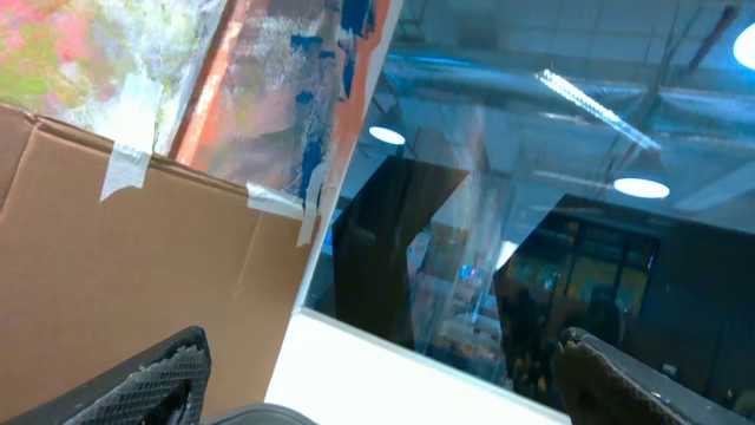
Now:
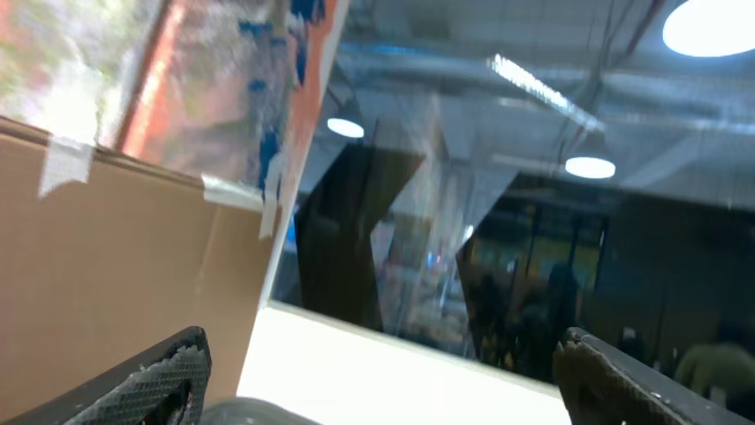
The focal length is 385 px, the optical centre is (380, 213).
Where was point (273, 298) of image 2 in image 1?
[306, 305]
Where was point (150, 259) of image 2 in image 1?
[195, 261]
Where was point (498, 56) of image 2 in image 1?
[547, 69]
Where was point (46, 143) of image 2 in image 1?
[110, 151]
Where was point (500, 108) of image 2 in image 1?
[547, 122]
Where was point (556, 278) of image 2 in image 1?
[598, 300]
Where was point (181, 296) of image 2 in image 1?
[221, 298]
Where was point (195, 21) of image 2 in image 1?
[250, 37]
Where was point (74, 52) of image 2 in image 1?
[140, 66]
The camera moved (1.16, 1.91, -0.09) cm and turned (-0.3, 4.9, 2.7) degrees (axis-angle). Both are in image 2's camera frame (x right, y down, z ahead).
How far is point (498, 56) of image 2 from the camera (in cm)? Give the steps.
In image 1: (547, 69)
Lens distortion: small
Without the rotation = (547, 69) rotated by (0.3, -4.9, -2.7) degrees = (503, 65)
Disparity in y = 65 − 56 = 9 px, too small to triangulate
Depth by eye ≈ 88.2 cm
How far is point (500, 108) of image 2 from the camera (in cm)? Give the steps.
In image 1: (547, 122)
Lens distortion: small
Without the rotation = (547, 122) rotated by (0.3, -4.9, -2.7) degrees = (505, 116)
Disparity in y = 116 − 108 = 8 px, too small to triangulate
Depth by eye ≈ 86.9 cm
